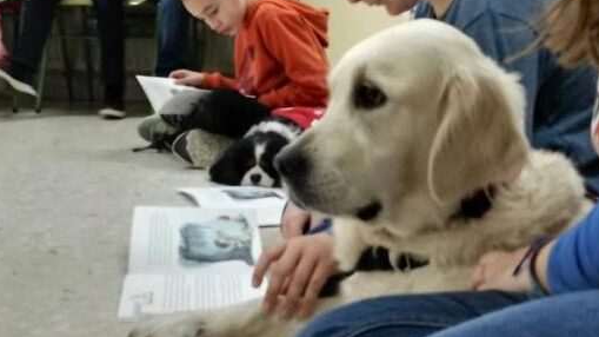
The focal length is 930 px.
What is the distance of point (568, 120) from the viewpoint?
4.37ft

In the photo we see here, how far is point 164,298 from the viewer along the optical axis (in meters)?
1.69

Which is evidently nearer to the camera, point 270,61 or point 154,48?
point 270,61

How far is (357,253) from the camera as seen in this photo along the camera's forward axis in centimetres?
125

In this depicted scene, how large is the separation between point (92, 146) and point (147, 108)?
5.32 ft

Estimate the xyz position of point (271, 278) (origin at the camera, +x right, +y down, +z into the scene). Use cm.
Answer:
(-4, 16, 134)

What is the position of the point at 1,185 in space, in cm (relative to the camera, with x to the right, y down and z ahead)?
(-88, 5, 276)

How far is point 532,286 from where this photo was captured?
850 mm

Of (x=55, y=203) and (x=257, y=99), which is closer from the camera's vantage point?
(x=55, y=203)

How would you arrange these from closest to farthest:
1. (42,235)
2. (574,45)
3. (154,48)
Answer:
(574,45) → (42,235) → (154,48)

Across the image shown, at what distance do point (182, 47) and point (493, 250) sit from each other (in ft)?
12.3

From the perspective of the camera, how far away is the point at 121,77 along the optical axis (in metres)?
4.77

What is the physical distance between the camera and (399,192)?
114cm

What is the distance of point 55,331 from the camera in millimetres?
1569

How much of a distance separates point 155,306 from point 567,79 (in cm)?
81

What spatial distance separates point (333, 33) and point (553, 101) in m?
2.63

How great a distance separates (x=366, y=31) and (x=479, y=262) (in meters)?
2.49

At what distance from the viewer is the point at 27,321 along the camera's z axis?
1.62 meters

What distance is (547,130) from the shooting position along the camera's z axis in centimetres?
134

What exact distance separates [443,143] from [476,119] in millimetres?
48

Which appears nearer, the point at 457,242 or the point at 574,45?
the point at 574,45

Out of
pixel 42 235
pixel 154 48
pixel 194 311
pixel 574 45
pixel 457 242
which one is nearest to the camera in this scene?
pixel 574 45

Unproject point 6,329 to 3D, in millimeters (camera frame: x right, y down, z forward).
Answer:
(-492, 270, 1575)
